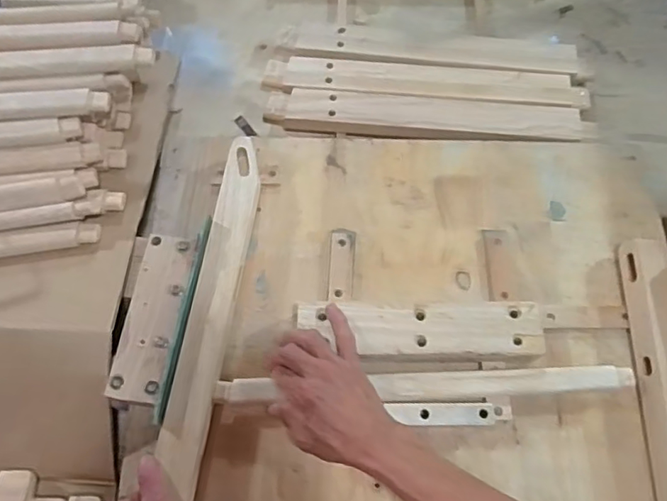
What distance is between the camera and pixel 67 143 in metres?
0.569

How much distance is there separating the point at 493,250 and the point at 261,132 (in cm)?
33.5

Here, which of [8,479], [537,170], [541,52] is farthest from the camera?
[541,52]

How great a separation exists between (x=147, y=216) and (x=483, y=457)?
1.506 feet

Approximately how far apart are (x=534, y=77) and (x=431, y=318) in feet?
1.236

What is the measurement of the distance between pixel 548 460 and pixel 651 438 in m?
0.106

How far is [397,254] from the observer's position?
0.636m

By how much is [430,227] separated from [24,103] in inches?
17.84

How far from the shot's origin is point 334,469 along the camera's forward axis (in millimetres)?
547

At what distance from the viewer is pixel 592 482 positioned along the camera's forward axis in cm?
55.6

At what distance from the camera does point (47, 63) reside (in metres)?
0.567

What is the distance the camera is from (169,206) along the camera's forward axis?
65.2 cm

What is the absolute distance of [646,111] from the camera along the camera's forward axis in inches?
30.16

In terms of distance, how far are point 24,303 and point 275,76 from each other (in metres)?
0.411

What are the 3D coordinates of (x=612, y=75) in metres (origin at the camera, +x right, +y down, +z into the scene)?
(0.397, -0.249, 0.783)

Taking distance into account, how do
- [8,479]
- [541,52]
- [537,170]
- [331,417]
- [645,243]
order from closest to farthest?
1. [331,417]
2. [8,479]
3. [645,243]
4. [537,170]
5. [541,52]

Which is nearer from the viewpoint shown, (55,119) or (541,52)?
(55,119)

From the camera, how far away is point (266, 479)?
1.780ft

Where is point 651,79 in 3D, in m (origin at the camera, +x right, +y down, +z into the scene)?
(0.449, -0.241, 0.776)

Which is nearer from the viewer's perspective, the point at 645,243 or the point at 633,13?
the point at 645,243

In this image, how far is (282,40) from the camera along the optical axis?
750 mm

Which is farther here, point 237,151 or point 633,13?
point 633,13

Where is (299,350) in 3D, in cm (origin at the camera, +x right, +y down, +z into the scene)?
(-3.2, 9.5, 52.1)
